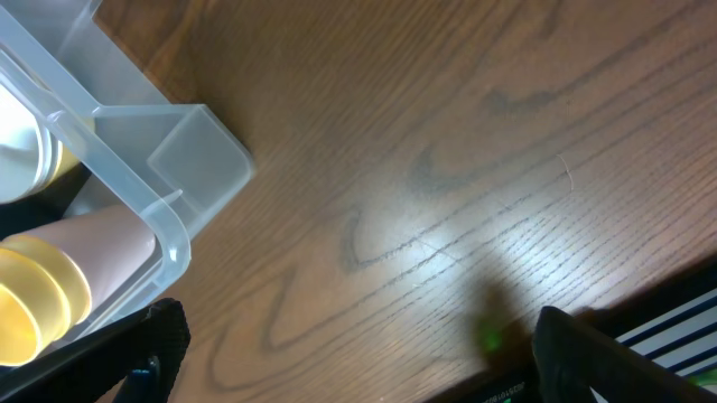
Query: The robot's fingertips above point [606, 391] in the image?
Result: Yes
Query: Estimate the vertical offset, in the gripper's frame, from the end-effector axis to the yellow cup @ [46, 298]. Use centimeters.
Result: Down: 7.0 centimeters
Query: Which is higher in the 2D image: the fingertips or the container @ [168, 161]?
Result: The container @ [168, 161]
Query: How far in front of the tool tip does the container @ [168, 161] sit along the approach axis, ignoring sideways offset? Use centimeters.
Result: About 21.6 centimeters
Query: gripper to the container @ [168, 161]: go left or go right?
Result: Left
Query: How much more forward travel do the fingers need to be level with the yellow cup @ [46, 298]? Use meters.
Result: About 0.096 meters
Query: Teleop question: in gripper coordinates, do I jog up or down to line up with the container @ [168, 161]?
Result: Down
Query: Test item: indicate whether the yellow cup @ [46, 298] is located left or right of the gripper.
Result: Left
